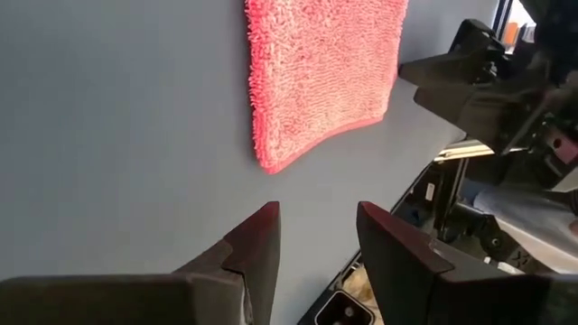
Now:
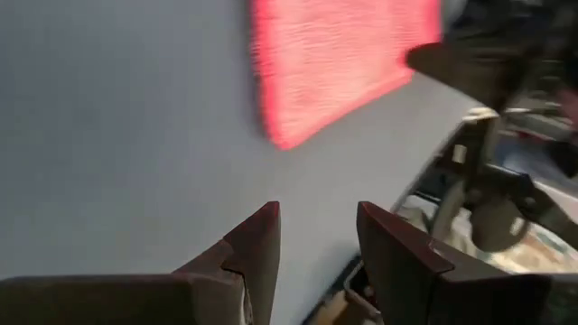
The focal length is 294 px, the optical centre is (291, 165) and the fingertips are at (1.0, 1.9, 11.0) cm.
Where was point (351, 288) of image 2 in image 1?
[320, 323]
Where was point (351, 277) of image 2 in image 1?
[319, 313]
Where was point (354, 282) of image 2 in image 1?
[322, 318]
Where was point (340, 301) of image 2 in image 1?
out of view
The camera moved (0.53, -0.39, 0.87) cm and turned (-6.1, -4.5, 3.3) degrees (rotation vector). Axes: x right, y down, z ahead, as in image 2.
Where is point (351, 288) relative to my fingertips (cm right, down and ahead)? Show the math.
Same point in image 1: (320, 323)
Lens distortion: small
With the camera's turn undone = (320, 323) rotated by (6.1, 4.5, -3.3) degrees = (349, 284)
Parallax in y = 284 - 288 = -4 px, too small to triangulate
Estimated depth ≈ 27.7 cm
Right of the camera = (x - centre x) * depth / focal length = (351 - 291) * 27.7 / 294 = 5.7 cm
Down from the camera = (y - centre y) * depth / focal length = (288 - 165) * 27.7 / 294 = 11.6 cm
From the fingertips = (right, down, depth) - fingertips = (5.7, 11.6, 27.7) - (1.0, 1.9, 11.0) = (4.7, 9.7, 16.7) cm
Would closing now pinch that exact spot? no
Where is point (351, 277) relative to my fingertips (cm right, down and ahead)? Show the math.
Same point in image 1: (319, 313)
Lens distortion: small
With the camera's turn undone = (319, 313) rotated by (6.1, 4.5, -3.3) degrees = (348, 275)
Parallax in x = 348 - 351 = -3 px, too small to triangulate
Estimated depth ≈ 28.4 cm
Right of the camera = (x - centre x) * depth / focal length = (351 - 291) * 28.4 / 294 = 5.8 cm
Down from the camera = (y - centre y) * depth / focal length = (277 - 165) * 28.4 / 294 = 10.8 cm
From the fingertips = (right, down, depth) - fingertips = (5.8, 10.8, 28.4) - (1.0, 1.9, 11.0) = (4.8, 8.9, 17.4) cm
Would closing now pinch that exact spot? no
